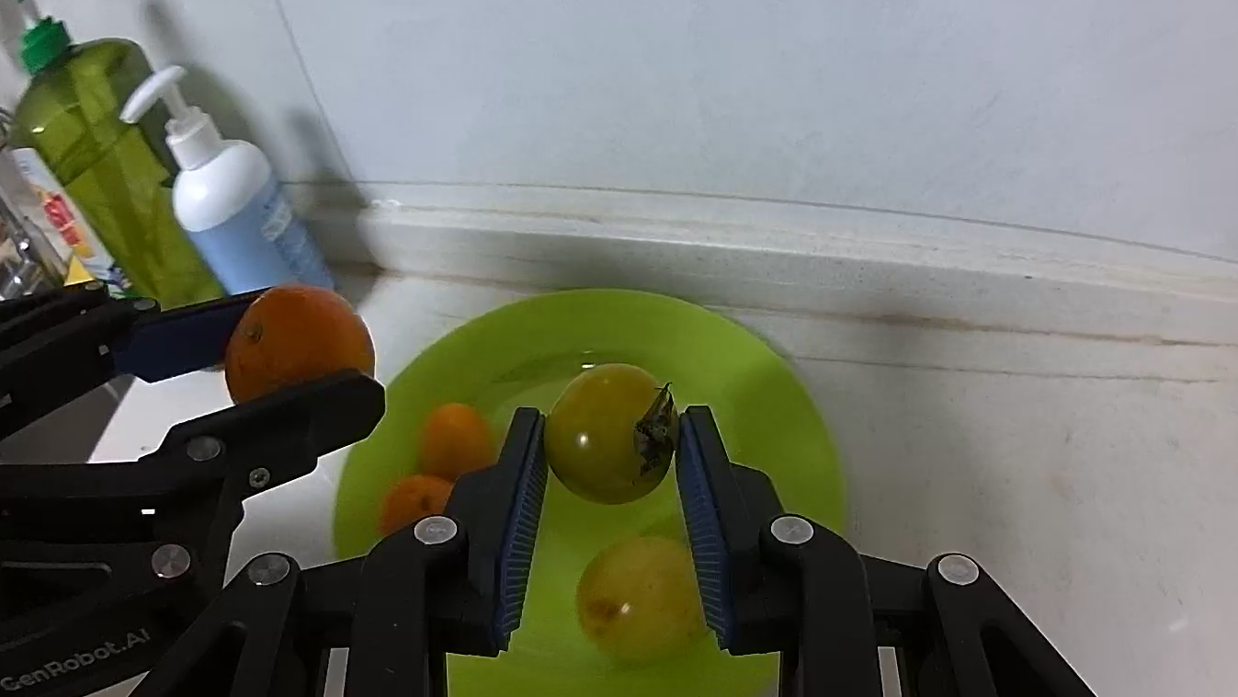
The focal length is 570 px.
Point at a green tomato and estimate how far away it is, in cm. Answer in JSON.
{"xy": [613, 445], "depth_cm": 10.6}
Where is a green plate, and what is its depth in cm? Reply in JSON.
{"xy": [751, 365], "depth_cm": 25.4}
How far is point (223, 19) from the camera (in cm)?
24.8
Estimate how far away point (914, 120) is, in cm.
21.4
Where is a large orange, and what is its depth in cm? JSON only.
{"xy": [299, 342], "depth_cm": 11.9}
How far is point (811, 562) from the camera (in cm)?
6.8
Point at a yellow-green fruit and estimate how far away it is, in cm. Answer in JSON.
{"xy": [639, 599], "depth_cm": 15.8}
